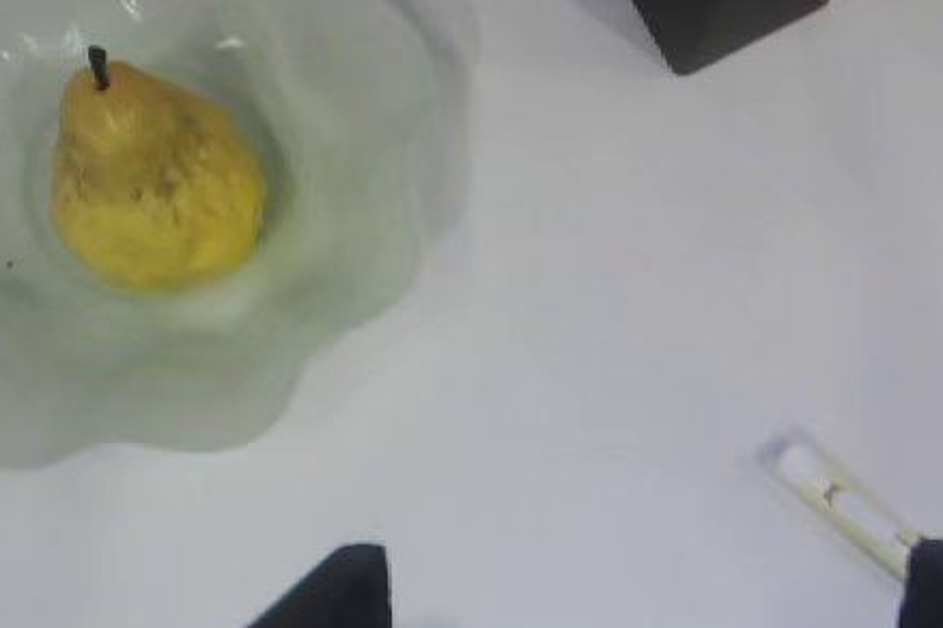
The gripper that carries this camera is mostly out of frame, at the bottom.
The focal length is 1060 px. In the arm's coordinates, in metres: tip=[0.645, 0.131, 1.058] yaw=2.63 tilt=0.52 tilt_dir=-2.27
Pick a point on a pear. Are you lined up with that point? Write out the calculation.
Pear: at (160, 190)
Going straight down, the gripper lands at: (559, 526)
Error right in the image: about -0.130 m
Error up in the image: about 0.109 m
Image right, in the arm's axes = (cos(yaw), sin(yaw)) = (cos(2.63), sin(2.63)) = (-0.872, 0.490)
Image up, in the arm's axes = (-sin(yaw), cos(yaw)) = (-0.490, -0.872)
Move = error right * image right + error up * image up = -0.130 * (-0.872, 0.490) + 0.109 * (-0.490, -0.872) = (0.060, -0.159) m
Target = tip + move = (0.645, 0.131) + (0.060, -0.159) = (0.705, -0.028) m
Distance to move = sqrt(0.060^2 + (-0.159)^2) = 0.170 m
Lined up (within 0.02 m)? 0.170 >= 0.02, so no
